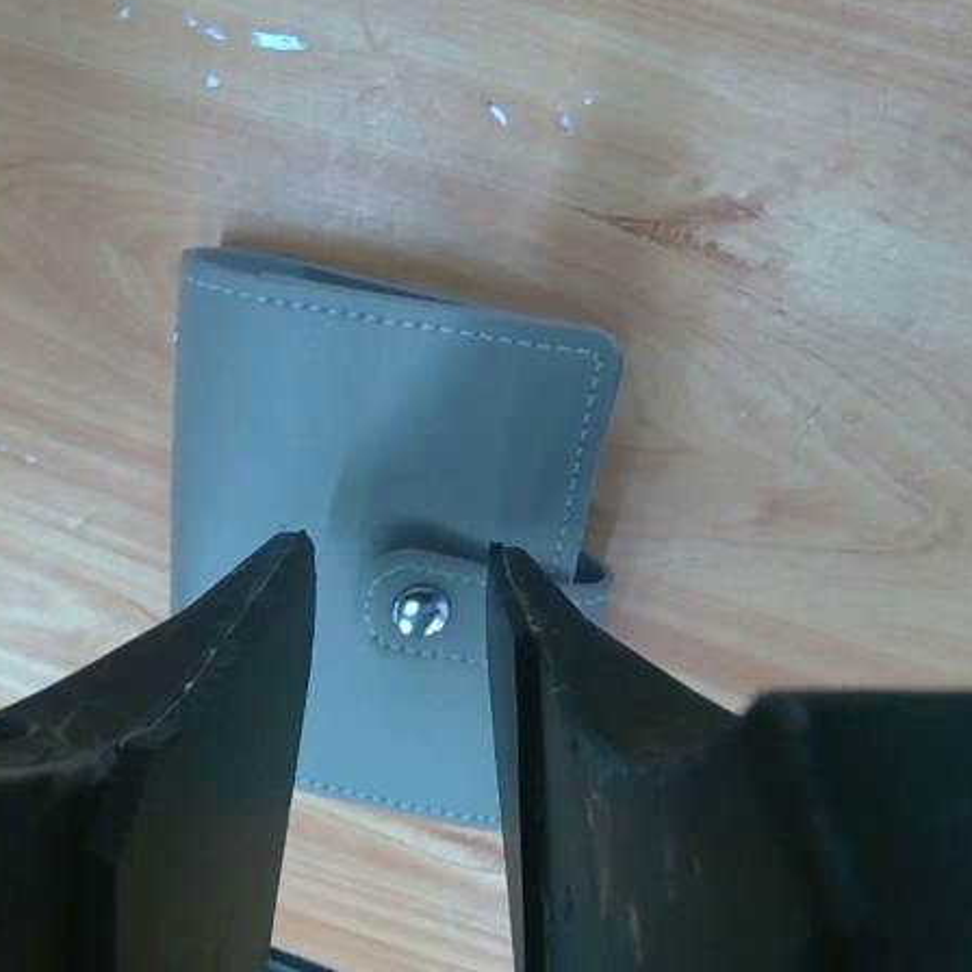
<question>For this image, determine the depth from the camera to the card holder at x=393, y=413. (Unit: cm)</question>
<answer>15.3 cm</answer>
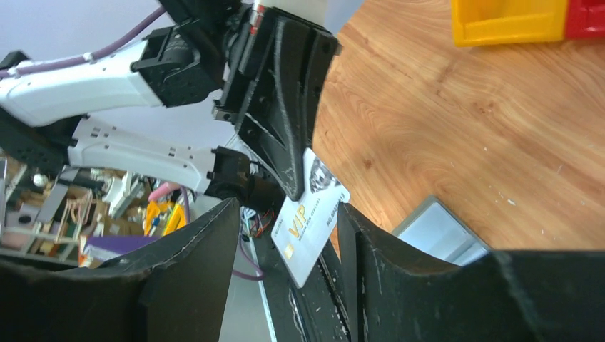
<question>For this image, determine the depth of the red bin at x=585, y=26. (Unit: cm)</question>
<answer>29.5 cm</answer>
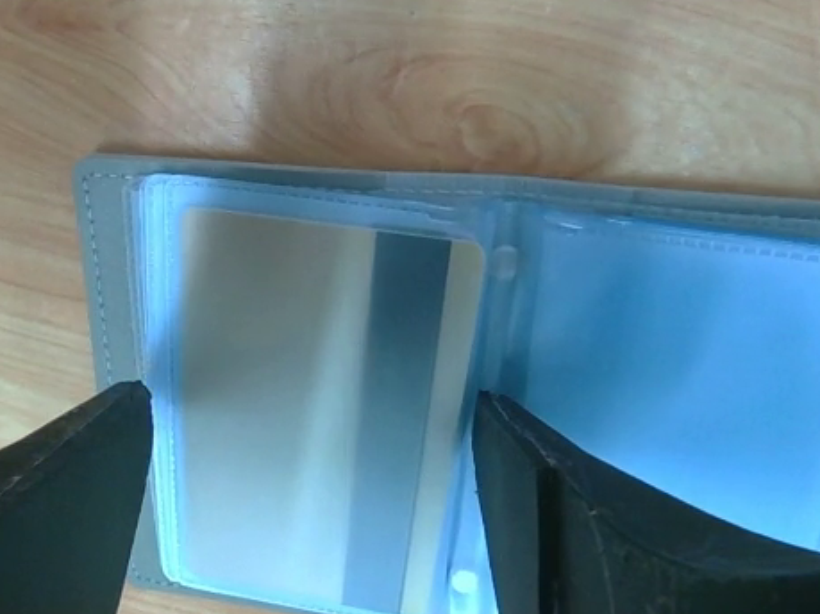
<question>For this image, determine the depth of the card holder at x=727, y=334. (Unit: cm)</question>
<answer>12.5 cm</answer>
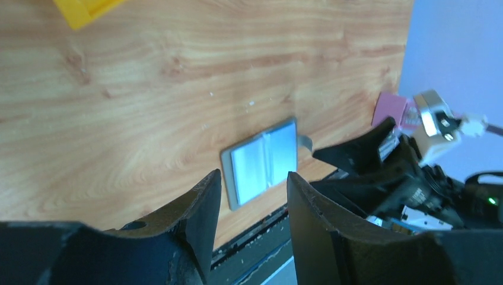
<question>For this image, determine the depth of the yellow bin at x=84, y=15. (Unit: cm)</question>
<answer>18.1 cm</answer>
